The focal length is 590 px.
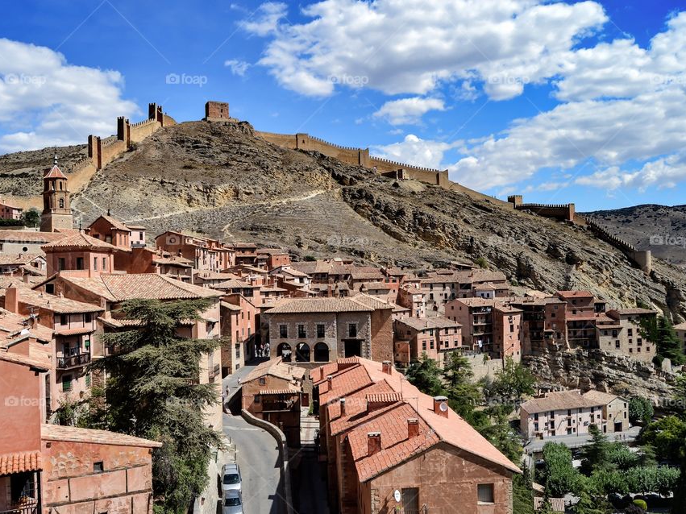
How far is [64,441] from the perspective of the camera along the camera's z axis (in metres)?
15.0

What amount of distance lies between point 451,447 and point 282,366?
20.4 meters

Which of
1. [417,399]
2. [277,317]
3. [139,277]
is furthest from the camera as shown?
[277,317]

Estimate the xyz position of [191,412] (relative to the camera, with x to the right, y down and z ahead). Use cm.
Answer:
(-511, 524, 1975)

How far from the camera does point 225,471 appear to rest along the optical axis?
895 inches

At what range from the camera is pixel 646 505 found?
48.1 m

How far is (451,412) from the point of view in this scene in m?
23.6

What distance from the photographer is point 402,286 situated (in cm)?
7046

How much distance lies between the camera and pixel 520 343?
232 ft

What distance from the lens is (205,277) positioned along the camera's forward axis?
174 ft

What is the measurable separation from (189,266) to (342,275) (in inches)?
1019

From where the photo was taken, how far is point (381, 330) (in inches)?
1700

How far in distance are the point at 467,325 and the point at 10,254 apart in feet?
155

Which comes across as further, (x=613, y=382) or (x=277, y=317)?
(x=613, y=382)

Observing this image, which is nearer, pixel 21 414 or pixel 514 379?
pixel 21 414

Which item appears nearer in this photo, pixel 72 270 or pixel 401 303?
pixel 72 270

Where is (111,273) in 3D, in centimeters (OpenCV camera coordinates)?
(-1231, 88, 3107)

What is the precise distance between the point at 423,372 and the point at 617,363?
37873 millimetres

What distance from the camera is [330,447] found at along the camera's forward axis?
2343 cm

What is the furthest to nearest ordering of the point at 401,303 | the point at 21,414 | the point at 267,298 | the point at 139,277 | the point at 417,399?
the point at 401,303 > the point at 267,298 > the point at 139,277 > the point at 417,399 > the point at 21,414

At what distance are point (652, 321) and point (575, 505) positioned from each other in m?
43.8

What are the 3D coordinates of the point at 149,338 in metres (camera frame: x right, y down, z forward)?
(-6.98, 2.95, 21.09)

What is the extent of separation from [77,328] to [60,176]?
44938mm
